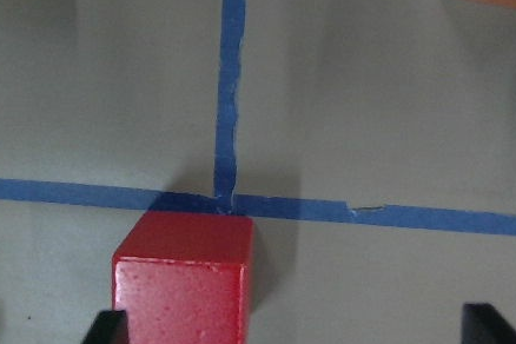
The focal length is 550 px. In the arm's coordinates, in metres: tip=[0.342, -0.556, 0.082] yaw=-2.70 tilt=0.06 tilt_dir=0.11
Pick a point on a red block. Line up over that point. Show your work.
Red block: pixel (182, 265)
Going straight down, the gripper lands at: (289, 233)
Gap right in the image ≈ -0.039 m
Gap up in the image ≈ 0.003 m
Image right, in the arm's axes = (cos(yaw), sin(yaw)) = (cos(-2.70), sin(-2.70)) = (-0.904, -0.427)
Image up, in the arm's axes = (-sin(yaw), cos(yaw)) = (0.427, -0.904)
Move = gap right × image right + gap up × image up = -0.039 × (-0.904, -0.427) + 0.003 × (0.427, -0.904) = (0.037, 0.014) m
Target = tip + move = (0.342, -0.556) + (0.037, 0.014) = (0.379, -0.542) m
Distance to move = √(0.037² + 0.014²) = 0.040 m
Already lined up (within 0.02 m)? 0.040 ≥ 0.02, so no
